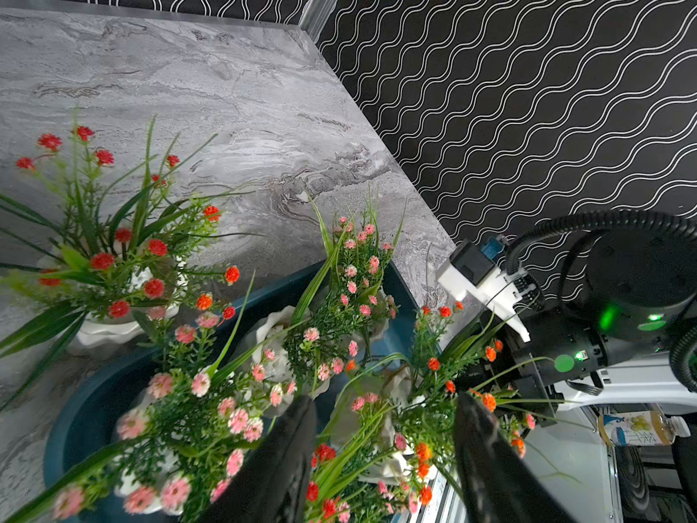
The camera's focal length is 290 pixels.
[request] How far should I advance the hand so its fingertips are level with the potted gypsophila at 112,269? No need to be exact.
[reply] Approximately 8 centimetres.
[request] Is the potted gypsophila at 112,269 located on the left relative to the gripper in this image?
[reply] Yes.
